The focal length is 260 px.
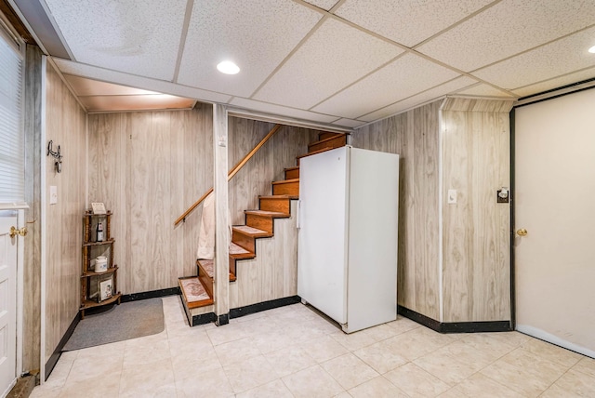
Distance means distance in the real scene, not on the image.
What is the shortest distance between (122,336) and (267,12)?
113 inches

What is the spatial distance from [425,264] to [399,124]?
5.14 feet

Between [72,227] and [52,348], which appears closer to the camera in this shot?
[52,348]

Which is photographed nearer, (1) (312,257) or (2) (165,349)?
(2) (165,349)

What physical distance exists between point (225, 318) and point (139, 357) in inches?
30.2

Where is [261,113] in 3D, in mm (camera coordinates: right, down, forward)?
(-403, -958, 2881)

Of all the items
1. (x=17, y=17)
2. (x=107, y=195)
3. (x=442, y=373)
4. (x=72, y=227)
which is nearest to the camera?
(x=17, y=17)

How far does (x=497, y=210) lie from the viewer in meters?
2.55

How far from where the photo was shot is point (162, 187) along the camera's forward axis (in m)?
3.34

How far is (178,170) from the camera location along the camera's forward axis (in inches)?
134

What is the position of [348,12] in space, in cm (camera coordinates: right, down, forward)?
(26, -96, 132)

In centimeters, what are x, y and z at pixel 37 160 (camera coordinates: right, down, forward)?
(-177, -26, 174)

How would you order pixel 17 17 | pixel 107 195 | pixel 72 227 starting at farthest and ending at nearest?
1. pixel 107 195
2. pixel 72 227
3. pixel 17 17

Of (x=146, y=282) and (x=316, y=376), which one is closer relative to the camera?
(x=316, y=376)

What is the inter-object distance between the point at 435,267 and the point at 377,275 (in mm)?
563

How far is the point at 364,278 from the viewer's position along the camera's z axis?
2574 millimetres

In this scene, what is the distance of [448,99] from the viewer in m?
2.41

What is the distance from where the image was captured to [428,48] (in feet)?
5.37

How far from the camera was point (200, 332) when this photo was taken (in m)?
2.47

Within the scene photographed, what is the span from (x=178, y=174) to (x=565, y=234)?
4.15 meters

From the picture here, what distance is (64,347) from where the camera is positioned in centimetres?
216

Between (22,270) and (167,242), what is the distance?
171cm

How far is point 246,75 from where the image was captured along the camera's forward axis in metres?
2.02
